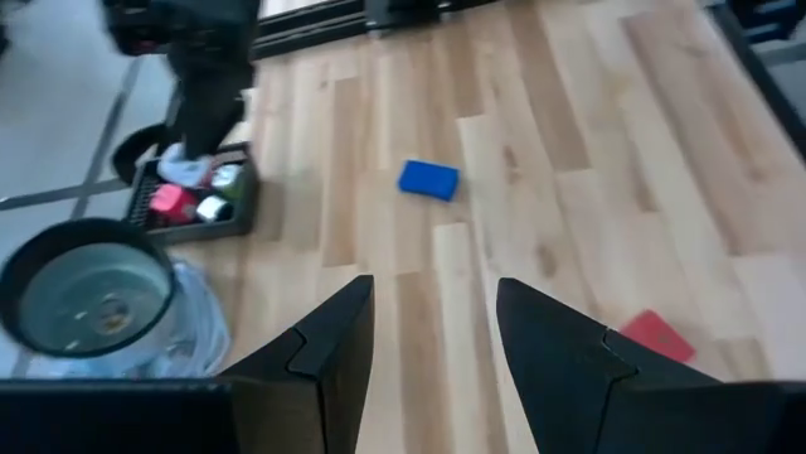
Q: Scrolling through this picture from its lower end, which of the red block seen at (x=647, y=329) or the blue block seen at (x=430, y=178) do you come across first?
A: The red block
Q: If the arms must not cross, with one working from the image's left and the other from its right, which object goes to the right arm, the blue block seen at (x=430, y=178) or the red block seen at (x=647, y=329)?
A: The red block
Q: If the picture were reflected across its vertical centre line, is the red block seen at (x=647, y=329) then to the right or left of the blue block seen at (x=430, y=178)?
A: Left
